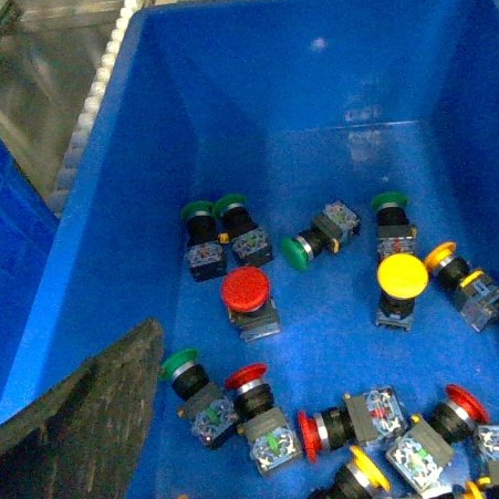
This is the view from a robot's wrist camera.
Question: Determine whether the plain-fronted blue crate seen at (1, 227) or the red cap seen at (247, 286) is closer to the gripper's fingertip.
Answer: My pick is the red cap.

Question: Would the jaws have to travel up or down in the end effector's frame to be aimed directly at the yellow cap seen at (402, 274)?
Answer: You'd move down.

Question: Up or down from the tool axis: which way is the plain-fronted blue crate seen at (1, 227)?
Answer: Shift down.

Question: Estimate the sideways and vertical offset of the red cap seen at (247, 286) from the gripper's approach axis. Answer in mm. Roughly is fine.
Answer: It's 52 millimeters to the left and 148 millimeters down in the gripper's frame.

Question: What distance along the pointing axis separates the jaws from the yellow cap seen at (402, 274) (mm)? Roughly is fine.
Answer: 219 millimeters more.

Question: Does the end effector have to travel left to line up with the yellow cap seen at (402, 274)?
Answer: No

